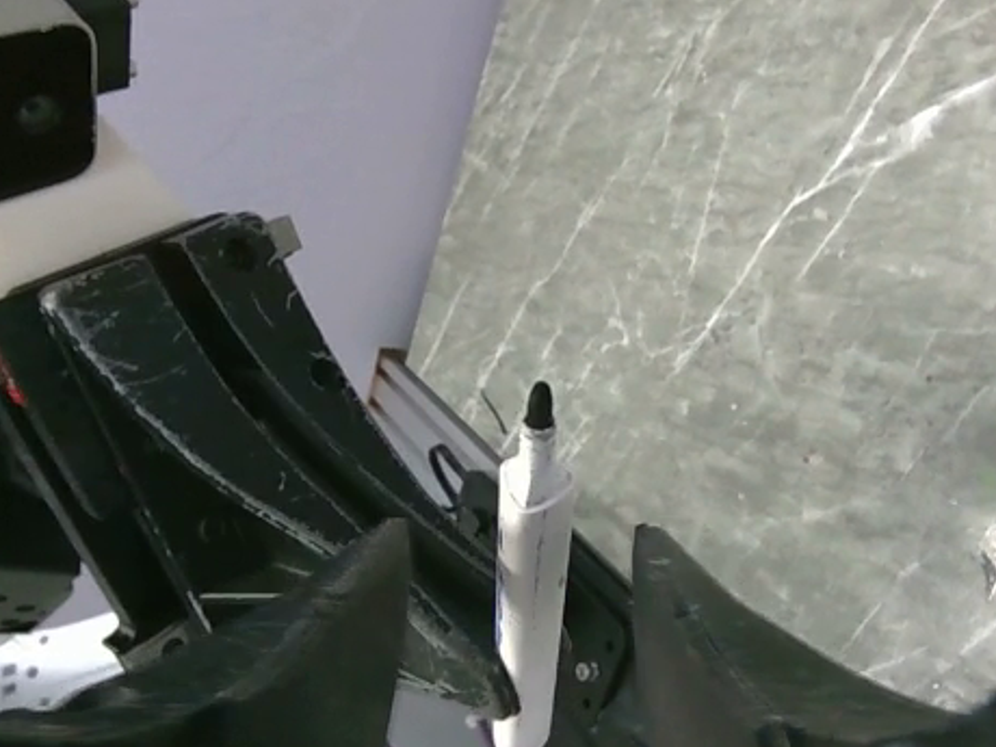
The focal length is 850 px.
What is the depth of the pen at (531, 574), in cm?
14.6
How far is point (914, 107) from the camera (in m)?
0.35
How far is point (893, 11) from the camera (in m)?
0.36
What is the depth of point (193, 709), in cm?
7.0
